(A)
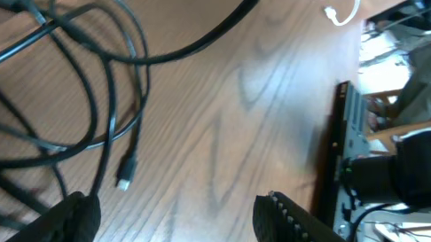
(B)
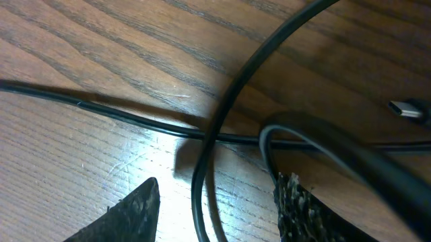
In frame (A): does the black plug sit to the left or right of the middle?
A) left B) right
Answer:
A
